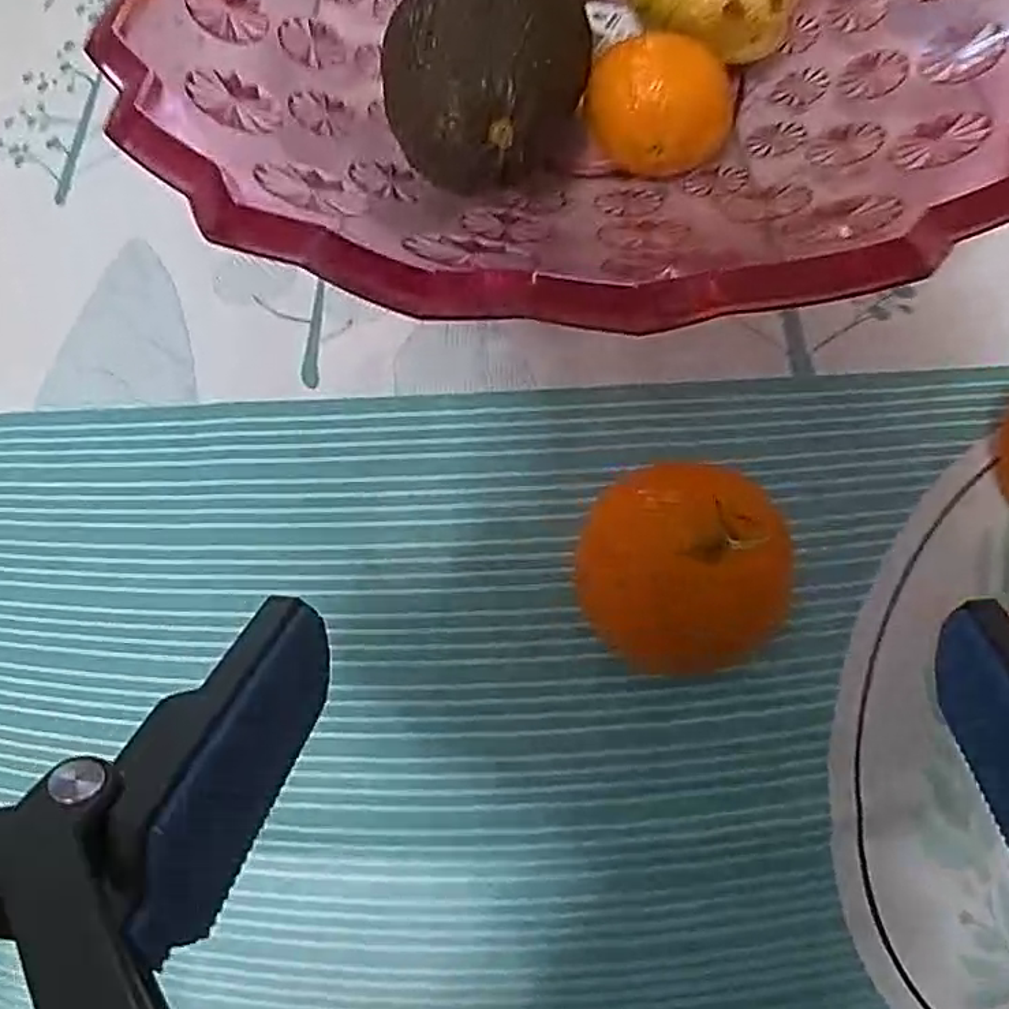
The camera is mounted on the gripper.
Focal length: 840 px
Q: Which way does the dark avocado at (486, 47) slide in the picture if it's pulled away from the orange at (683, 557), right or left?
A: left
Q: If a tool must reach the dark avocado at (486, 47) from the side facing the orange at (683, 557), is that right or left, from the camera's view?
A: right
